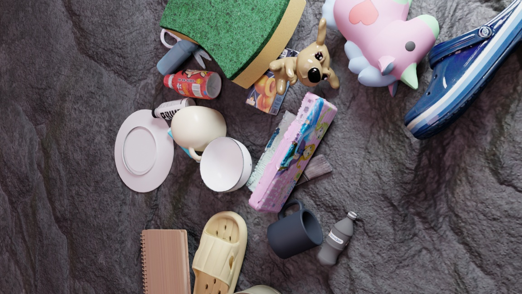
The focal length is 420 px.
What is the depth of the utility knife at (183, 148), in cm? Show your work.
Opposite edges: (168, 130), (198, 162)
True size parallel to the image plane ~ 10.3 cm
Size in the image = sqrt((198 - 168)**2 + (162 - 130)**2) = 44 px
Distance = focal length * true size / size in the image = 420 * 10.3 / 44 = 98.3 cm
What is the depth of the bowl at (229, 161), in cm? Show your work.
Opposite edges: (225, 136), (225, 192)
True size parallel to the image plane ~ 11.5 cm
Size in the image = 192 - 136 = 56 px
Distance = focal length * true size / size in the image = 420 * 11.5 / 56 = 86.2 cm
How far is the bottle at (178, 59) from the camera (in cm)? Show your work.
Opposite edges: (160, 73), (191, 42)
True size parallel to the image plane ~ 10.1 cm
Size in the image = sqrt((191 - 160)**2 + (73 - 42)**2) = 44 px
Distance = focal length * true size / size in the image = 420 * 10.1 / 44 = 96.4 cm
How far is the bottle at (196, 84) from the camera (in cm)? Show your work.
Opposite edges: (163, 80), (221, 86)
True size parallel to the image plane ~ 13.0 cm
Size in the image = sqrt((221 - 163)**2 + (86 - 80)**2) = 58 px
Distance = focal length * true size / size in the image = 420 * 13.0 / 58 = 94.1 cm
